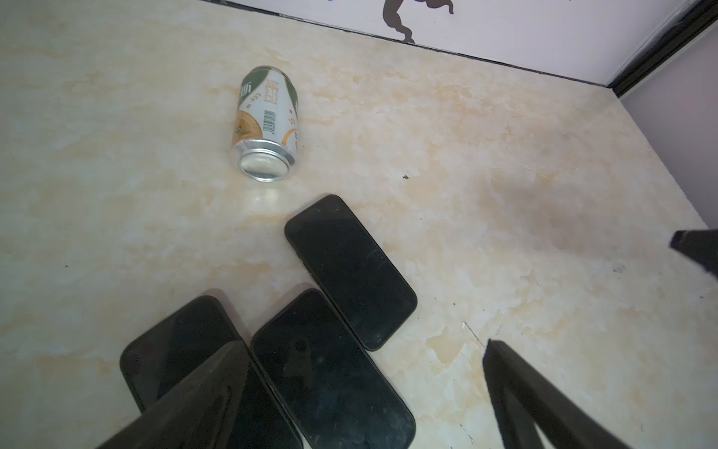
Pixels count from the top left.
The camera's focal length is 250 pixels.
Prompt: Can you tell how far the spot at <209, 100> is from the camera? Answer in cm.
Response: 32.3cm

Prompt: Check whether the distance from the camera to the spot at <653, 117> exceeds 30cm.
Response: Yep

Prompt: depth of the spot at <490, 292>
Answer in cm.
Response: 29.5cm

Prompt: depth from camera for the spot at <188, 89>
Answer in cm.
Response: 32.3cm

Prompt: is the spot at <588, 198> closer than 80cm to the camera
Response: Yep

